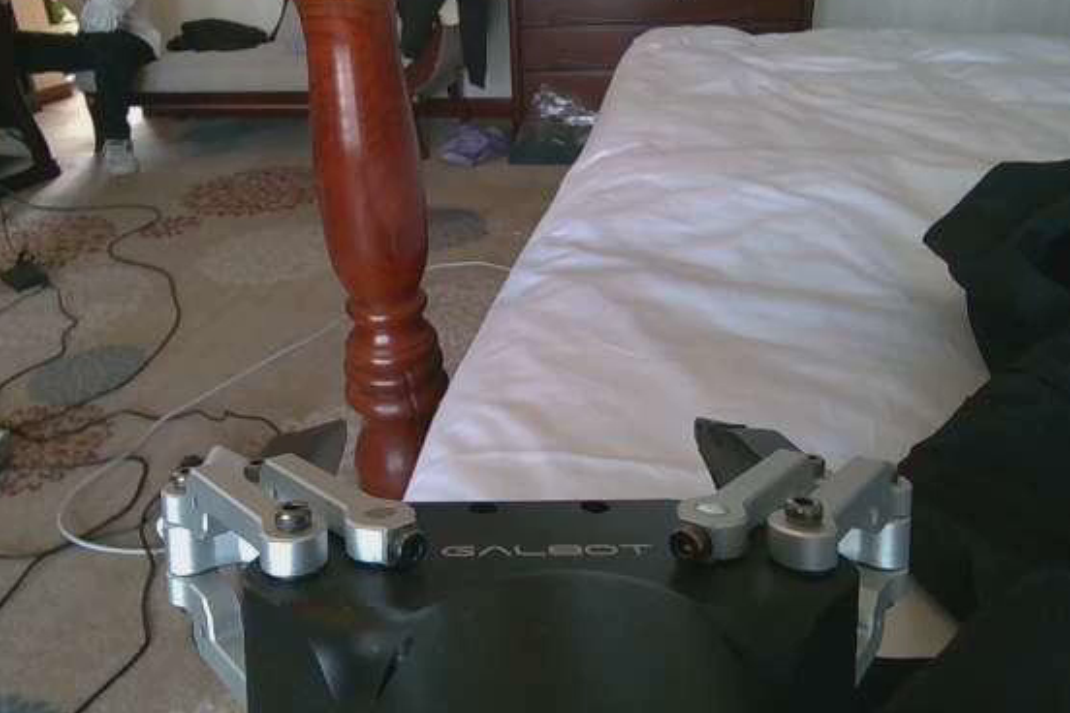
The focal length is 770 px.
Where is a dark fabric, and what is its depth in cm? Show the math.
Location: (204, 35)
Edges: (174, 36), (263, 31)
Span in pixels = √((263 - 174)² + (36 - 31)²) = 89 px
Physical span ≈ 44.2 cm
Distance = focal length · physical span / span in pixels = 770 · 44.2 / 89 = 382.4 cm
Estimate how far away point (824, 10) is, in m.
3.257
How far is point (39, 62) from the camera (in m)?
3.195
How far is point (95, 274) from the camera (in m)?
2.191
